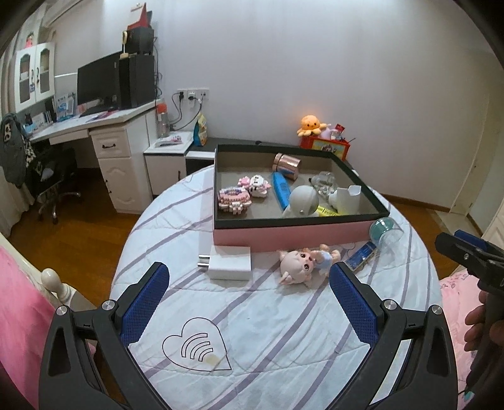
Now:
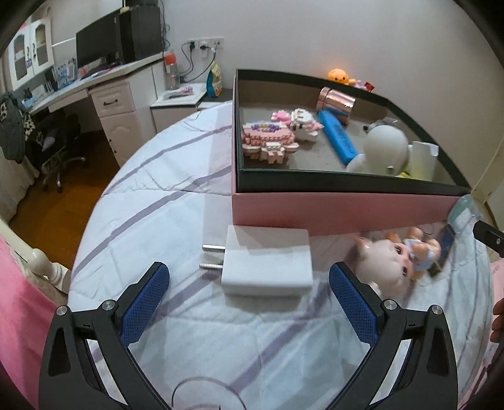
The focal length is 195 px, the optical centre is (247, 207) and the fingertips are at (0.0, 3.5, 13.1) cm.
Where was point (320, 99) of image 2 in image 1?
[274, 163]
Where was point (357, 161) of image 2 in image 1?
[287, 209]
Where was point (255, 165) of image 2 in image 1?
[224, 216]
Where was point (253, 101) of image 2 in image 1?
[229, 166]
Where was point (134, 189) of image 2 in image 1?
[156, 227]
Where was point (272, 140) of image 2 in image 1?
[235, 200]
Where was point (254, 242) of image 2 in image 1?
[223, 252]
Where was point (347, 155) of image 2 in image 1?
[285, 204]
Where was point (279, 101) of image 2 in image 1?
[247, 165]
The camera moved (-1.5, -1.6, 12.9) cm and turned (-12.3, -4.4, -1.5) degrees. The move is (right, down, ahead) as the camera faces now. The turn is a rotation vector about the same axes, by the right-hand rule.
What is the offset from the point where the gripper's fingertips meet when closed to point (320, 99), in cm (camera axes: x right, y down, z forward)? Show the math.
In image 1: (274, 163)
Lens distortion: too large to triangulate
Depth by eye ~ 23.7 cm
Right of the camera ~ 10.6 cm
Down from the camera ~ -15.6 cm
Offset = (right, down, depth) - fingertips = (10.6, -15.6, 23.7) - (0.0, 3.5, 13.1) = (10.6, -19.1, 10.6) cm
Between the fingers? no
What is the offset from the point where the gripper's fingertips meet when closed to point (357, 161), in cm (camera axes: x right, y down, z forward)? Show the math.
In image 1: (287, 209)
Lens distortion: too large to triangulate
Depth by eye ~ 15.3 cm
Right of the camera ~ 10.1 cm
Down from the camera ~ -4.2 cm
Offset = (right, down, depth) - fingertips = (10.1, -4.2, 15.3) - (0.0, 3.5, 13.1) = (10.1, -7.7, 2.2) cm
Between the fingers? no
